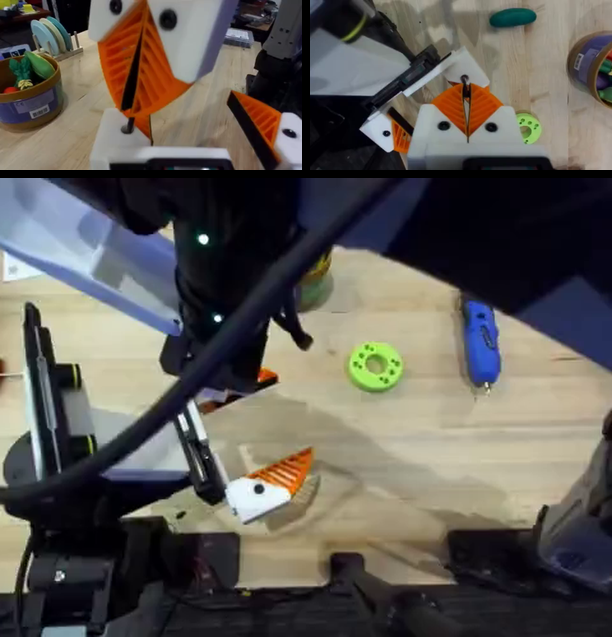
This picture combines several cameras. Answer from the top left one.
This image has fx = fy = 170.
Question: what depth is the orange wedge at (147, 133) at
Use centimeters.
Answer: Roughly 13.7 cm

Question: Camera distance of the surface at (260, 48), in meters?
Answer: Roughly 0.778 m

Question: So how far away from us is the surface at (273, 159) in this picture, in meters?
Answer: Roughly 0.128 m

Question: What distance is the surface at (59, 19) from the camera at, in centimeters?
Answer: Roughly 261.5 cm

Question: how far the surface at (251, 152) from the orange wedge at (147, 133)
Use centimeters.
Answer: Roughly 29.4 cm

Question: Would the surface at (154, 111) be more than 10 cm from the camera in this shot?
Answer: Yes

